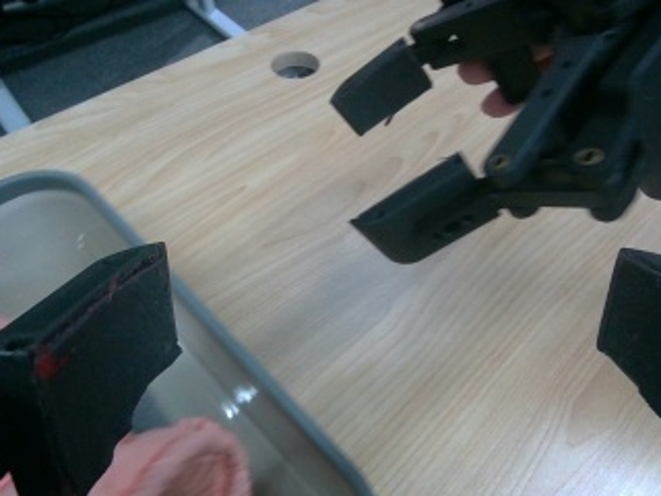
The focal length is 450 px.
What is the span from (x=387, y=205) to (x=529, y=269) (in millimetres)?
221

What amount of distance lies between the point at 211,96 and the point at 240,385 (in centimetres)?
30.6

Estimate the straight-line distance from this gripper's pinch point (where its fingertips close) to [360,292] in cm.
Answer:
19.3

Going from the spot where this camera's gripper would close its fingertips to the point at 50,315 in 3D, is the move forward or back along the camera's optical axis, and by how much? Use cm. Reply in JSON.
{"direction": "back", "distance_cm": 4.9}

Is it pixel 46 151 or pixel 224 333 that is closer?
pixel 224 333

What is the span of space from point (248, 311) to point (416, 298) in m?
0.112

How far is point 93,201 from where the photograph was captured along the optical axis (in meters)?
0.237

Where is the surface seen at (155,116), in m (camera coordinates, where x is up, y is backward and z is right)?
(0.120, -0.415, -0.160)

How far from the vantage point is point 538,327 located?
288mm

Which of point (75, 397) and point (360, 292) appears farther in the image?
point (360, 292)

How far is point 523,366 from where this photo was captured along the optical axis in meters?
0.272

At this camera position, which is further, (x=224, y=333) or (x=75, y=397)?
(x=224, y=333)

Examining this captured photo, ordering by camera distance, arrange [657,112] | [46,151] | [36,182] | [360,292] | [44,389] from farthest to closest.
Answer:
[46,151] > [360,292] > [36,182] > [657,112] > [44,389]

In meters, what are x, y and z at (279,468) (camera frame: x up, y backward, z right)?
(-0.116, -0.237, -0.027)

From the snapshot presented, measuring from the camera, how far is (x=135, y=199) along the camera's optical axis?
356 millimetres

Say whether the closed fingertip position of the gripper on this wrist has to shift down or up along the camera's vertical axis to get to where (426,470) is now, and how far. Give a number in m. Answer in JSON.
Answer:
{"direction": "down", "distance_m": 0.112}

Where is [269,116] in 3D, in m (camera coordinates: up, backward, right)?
(0.120, -0.413, -0.056)

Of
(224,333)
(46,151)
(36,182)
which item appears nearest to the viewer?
(224,333)

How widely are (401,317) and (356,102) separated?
149 mm

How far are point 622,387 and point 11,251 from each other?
14.58 inches

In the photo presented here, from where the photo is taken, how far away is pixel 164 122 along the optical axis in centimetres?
41.0

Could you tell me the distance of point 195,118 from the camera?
412mm

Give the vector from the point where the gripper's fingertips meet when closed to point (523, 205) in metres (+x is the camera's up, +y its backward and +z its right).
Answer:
(0.019, -0.008, 0.040)

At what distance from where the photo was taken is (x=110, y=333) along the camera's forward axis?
0.235ft

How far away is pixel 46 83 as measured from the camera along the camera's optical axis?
57.05 inches

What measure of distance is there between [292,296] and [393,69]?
0.544 feet

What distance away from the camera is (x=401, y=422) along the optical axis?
25.4cm
